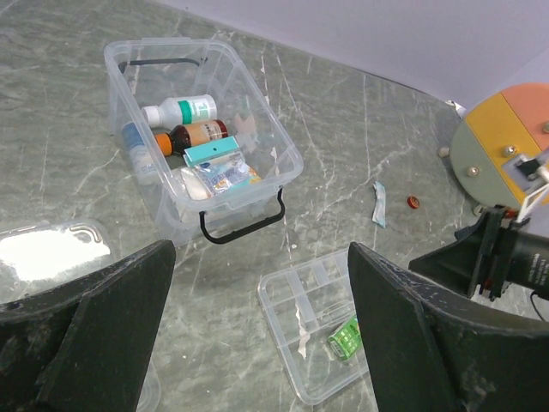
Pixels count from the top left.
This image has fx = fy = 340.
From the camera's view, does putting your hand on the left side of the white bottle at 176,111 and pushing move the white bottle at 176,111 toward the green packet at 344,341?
Yes.

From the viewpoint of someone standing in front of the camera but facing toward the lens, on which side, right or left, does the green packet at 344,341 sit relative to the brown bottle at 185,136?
Left.

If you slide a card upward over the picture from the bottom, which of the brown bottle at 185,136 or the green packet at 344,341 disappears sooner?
The green packet.

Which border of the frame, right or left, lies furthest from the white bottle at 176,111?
Right.

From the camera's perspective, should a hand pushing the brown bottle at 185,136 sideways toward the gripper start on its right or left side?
Left.

